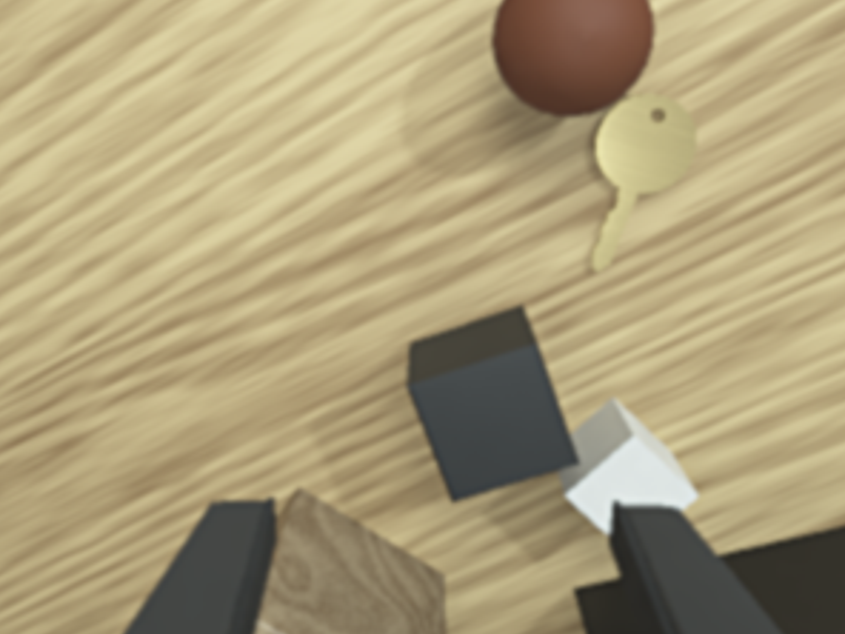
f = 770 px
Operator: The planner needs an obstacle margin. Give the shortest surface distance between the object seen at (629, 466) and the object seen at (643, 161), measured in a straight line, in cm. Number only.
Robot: 4
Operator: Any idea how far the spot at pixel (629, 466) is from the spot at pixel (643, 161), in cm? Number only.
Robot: 8
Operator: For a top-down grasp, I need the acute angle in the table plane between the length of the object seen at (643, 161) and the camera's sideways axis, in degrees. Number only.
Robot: 89
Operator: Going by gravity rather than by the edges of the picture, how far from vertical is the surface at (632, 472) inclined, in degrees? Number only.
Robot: 90
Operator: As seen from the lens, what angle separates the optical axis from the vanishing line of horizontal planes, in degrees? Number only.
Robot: 72
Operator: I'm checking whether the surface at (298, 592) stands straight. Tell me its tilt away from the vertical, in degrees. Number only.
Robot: 0
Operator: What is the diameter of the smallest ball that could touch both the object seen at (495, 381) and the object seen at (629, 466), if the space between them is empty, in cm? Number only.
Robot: 1
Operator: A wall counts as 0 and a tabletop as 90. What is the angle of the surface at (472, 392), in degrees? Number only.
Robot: 90
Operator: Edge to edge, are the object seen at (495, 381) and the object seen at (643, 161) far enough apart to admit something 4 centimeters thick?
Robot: no
